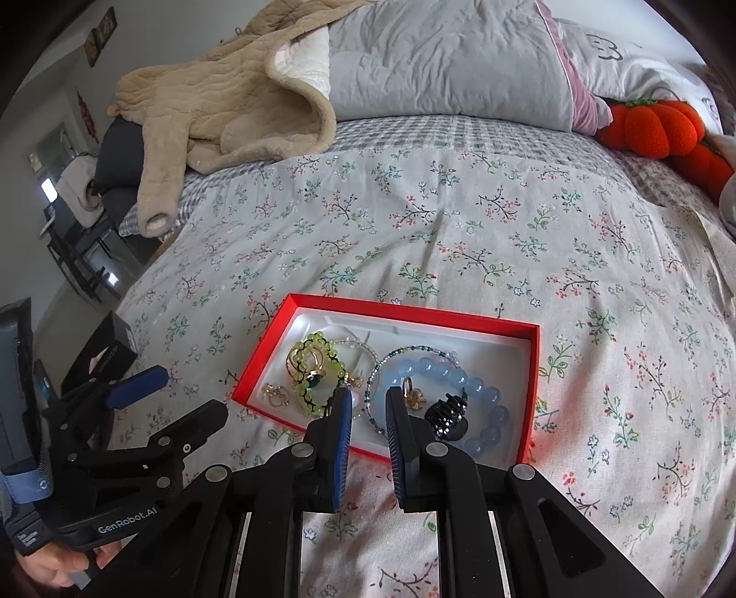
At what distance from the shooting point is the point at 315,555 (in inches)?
5.59

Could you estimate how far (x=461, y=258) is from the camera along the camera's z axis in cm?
26.0

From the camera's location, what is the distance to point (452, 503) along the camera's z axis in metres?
0.06

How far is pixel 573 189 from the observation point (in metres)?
0.27

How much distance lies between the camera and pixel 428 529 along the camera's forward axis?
0.452 ft

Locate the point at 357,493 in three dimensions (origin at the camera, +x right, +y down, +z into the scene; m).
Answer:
(-0.008, 0.111, 0.163)

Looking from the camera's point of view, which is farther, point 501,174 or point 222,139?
point 222,139

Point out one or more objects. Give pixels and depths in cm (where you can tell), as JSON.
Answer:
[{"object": "black hair clip", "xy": [446, 415], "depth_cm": 13.3}, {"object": "yellow-green beaded bracelet", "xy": [317, 368]}, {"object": "orange pumpkin cushion", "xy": [653, 126]}, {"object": "small gold ring", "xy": [412, 395]}, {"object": "grey pillow", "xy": [441, 60]}, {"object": "beige fleece robe", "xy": [220, 106], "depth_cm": 59.7}]

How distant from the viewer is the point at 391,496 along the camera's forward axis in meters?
0.16

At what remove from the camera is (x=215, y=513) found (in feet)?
0.16

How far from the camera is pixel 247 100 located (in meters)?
0.60

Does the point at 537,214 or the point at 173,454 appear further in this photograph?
the point at 537,214

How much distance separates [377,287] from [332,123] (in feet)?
1.15

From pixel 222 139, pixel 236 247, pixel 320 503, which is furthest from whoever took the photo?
pixel 222 139

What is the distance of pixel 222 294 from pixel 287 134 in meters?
0.42

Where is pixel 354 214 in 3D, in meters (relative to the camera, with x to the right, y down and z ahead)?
(-0.020, -0.152, 0.370)

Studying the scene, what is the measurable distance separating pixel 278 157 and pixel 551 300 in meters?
0.48

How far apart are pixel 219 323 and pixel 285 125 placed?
0.55m
